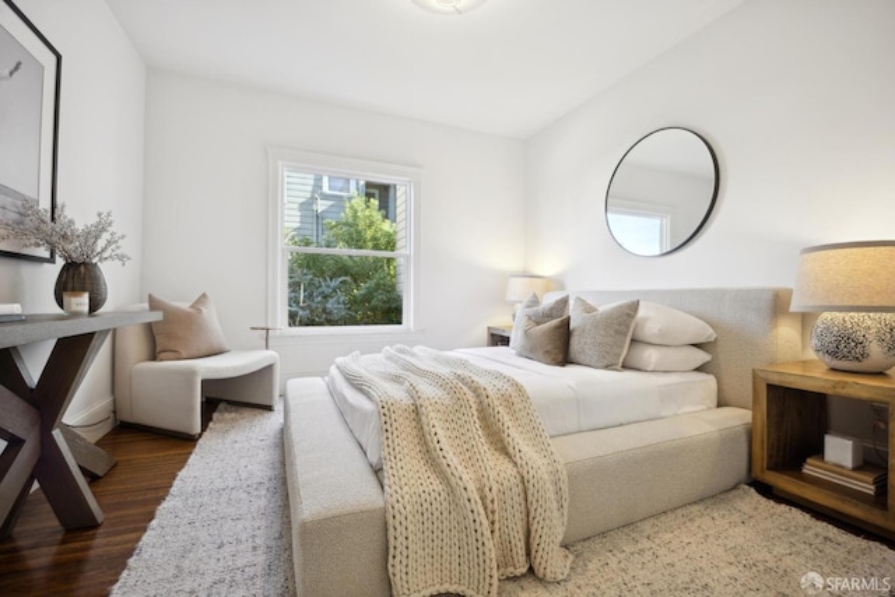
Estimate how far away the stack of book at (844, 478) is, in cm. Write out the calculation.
Opposite edges: (803, 463), (886, 483)
Real span ≈ 36.0 cm
Span in the image = sqrt((886 - 803)^2 + (483 - 463)^2) = 85 px
Focal length ≈ 400 px
Distance = focal length * real span / span in the image = 400 * 36.0 / 85 = 169.4 cm
